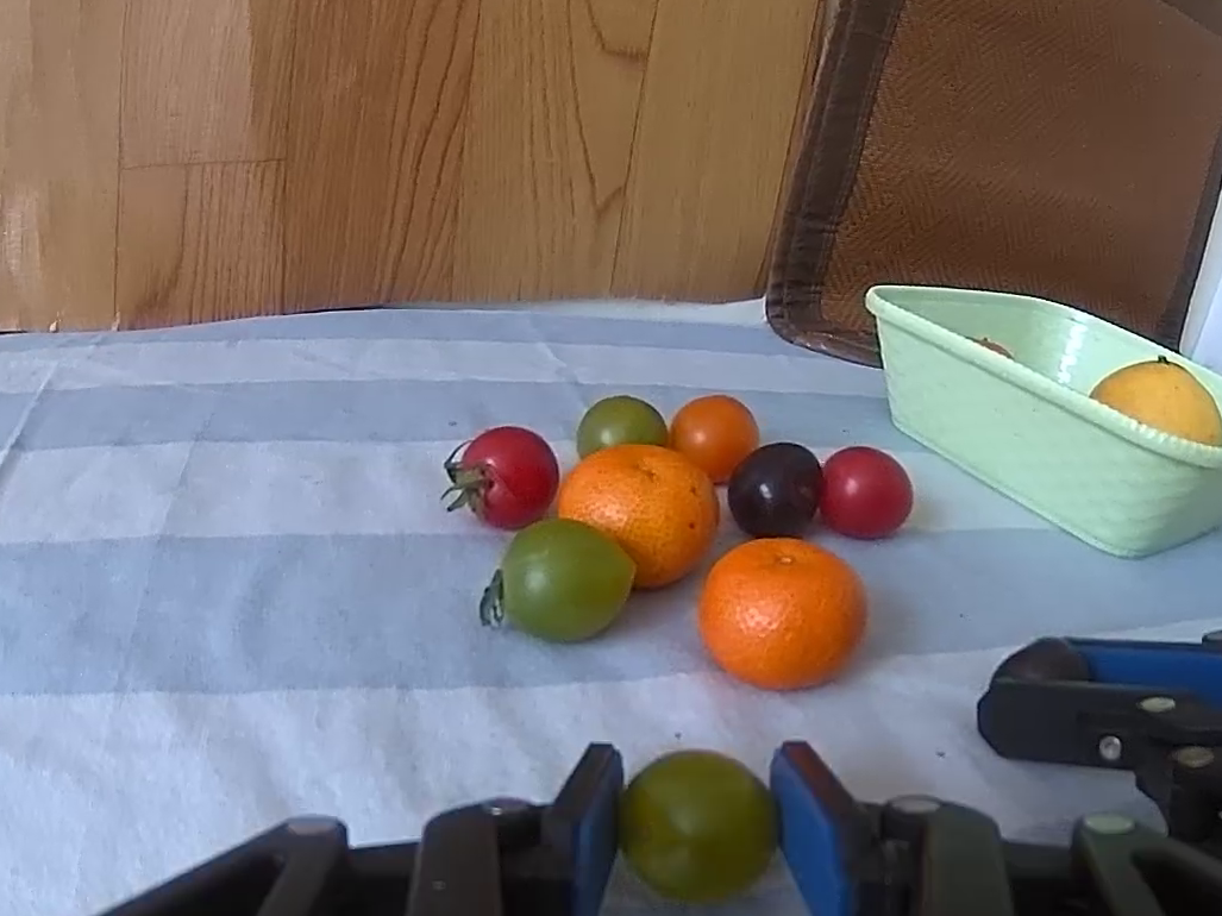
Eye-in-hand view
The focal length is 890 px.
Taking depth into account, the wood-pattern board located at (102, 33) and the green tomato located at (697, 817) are 43 centimetres apart.
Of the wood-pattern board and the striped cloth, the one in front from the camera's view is the striped cloth.
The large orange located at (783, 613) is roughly 4 centimetres across.
